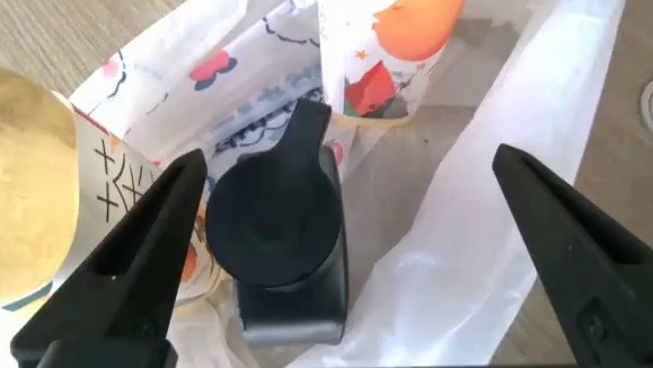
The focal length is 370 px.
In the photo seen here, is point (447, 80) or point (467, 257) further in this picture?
point (447, 80)

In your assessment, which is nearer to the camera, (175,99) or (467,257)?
(467,257)

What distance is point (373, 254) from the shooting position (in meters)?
0.212

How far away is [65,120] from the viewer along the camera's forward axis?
95 millimetres

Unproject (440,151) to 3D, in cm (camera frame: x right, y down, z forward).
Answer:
(7.1, -2.0, 23.0)

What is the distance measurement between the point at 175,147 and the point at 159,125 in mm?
16

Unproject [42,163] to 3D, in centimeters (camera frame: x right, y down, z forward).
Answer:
(-6.9, -0.5, 8.7)

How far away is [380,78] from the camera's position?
0.178 meters

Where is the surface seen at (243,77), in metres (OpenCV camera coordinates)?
(-0.052, -0.067, 0.228)

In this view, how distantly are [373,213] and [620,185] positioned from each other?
0.150 m

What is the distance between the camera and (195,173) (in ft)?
0.368

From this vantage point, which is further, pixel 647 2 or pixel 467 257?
pixel 647 2

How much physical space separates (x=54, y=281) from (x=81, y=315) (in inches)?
1.33

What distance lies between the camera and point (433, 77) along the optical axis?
0.244 m

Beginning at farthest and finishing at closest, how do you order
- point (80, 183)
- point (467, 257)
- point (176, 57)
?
1. point (176, 57)
2. point (467, 257)
3. point (80, 183)

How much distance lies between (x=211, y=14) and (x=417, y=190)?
163mm

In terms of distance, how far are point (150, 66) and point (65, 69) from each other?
77mm

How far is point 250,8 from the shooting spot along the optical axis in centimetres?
22.6

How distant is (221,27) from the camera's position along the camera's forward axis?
221 mm

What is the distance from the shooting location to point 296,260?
0.328 ft

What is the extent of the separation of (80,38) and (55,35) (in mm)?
18

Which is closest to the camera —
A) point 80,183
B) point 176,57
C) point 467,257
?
point 80,183

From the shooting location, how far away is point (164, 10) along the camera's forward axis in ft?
0.826
